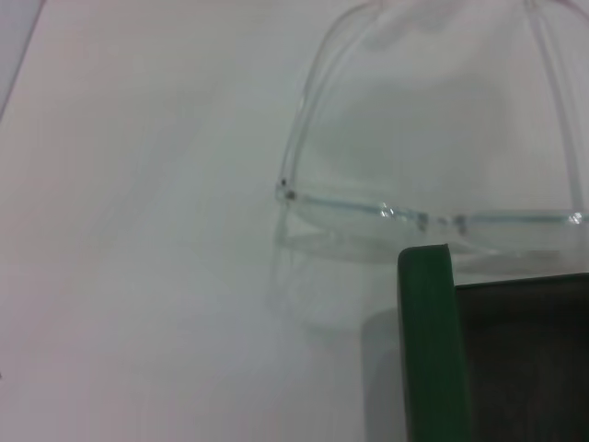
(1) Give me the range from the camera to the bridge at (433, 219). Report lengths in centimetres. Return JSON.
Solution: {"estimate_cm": 28}
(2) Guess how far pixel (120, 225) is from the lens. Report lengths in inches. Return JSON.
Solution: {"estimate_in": 13}
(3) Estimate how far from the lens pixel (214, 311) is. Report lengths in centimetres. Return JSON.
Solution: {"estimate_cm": 30}
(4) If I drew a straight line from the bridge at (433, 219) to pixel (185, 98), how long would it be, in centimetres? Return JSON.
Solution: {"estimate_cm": 17}
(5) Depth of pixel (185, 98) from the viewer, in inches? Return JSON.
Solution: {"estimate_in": 14}
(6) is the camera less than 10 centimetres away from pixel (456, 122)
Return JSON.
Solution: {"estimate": false}
